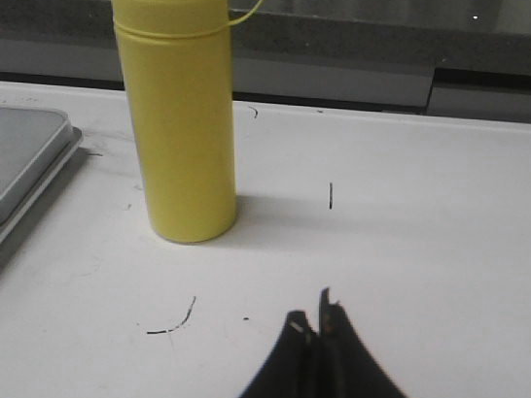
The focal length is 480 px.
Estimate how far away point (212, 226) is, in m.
0.334
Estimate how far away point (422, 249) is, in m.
0.351
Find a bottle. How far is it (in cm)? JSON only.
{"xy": [173, 46], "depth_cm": 25.1}
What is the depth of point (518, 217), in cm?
39.1
